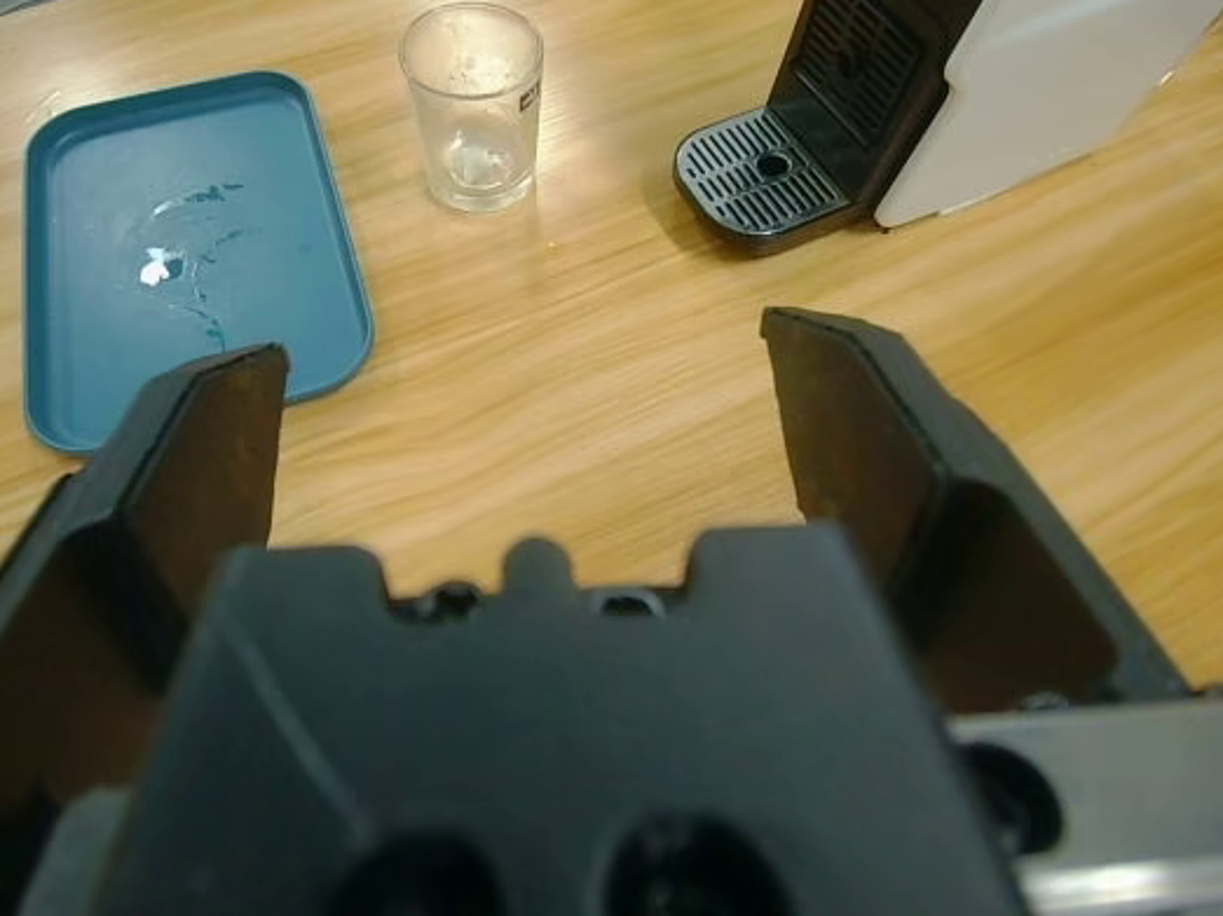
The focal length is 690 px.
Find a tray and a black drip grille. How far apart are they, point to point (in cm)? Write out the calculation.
Tray: at (186, 235), depth ≈ 39.5 cm
Black drip grille: at (858, 59), depth ≈ 33.3 cm
Gap in the image plane ≈ 35.9 cm
Depth gap = 39.5 - 33.3 = 6.2 cm
Distance = √(gap in the image plane² + depth gap²) = √(35.9² + 6.2²) = 36.4 cm
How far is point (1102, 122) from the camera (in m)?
0.389
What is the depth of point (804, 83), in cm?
37.3
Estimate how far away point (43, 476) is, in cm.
33.1
